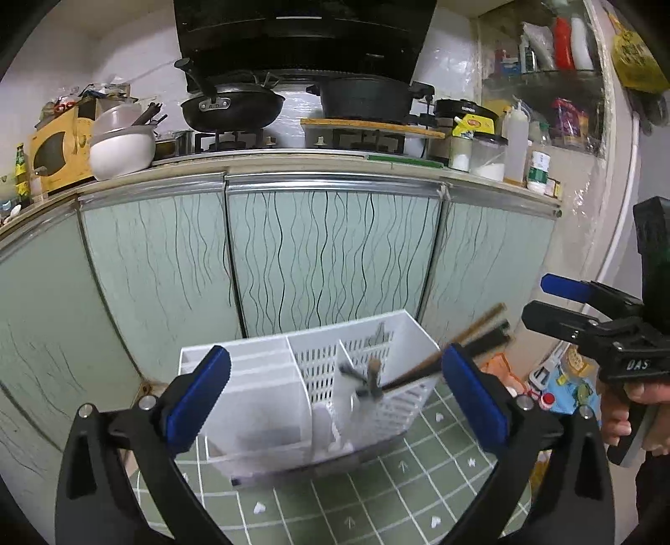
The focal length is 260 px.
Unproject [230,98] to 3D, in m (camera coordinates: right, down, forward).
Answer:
(-0.262, -0.454, 0.497)

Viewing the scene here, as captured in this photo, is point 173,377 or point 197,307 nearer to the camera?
point 197,307

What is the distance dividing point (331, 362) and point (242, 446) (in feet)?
0.447

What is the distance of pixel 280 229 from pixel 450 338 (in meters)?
0.561

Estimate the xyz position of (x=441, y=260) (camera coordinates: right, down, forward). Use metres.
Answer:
(0.248, -0.039, 0.558)

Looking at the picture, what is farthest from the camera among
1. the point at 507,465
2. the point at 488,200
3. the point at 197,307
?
the point at 197,307

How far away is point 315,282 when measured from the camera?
0.572 metres

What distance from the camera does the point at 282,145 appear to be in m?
0.931

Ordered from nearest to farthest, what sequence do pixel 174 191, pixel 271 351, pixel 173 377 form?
pixel 271 351 → pixel 174 191 → pixel 173 377

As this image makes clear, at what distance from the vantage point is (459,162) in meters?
0.595

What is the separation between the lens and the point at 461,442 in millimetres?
296

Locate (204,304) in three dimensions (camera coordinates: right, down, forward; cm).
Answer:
(-31.6, 6.6, 57.0)

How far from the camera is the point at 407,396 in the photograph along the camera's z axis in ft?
0.735

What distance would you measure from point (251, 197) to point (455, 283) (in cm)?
51.1

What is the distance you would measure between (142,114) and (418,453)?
83.3 cm

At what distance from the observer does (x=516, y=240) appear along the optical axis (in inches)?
21.85

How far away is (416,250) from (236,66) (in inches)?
36.58

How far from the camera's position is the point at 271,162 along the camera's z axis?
443 mm

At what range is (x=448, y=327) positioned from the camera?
2.186ft

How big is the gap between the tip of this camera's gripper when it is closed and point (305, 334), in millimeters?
118

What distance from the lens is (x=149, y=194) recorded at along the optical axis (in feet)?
1.394

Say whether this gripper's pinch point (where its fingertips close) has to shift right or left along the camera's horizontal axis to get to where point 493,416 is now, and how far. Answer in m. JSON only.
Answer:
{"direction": "right", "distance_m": 0.050}

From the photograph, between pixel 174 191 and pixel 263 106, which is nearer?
pixel 174 191

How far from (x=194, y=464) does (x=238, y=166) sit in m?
0.510

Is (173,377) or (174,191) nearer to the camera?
(174,191)

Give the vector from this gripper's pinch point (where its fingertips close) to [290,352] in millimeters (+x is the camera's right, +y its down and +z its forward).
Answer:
(-39, 31, 88)

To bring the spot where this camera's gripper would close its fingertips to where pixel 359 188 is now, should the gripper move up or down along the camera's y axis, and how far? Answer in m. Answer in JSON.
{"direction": "up", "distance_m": 0.207}
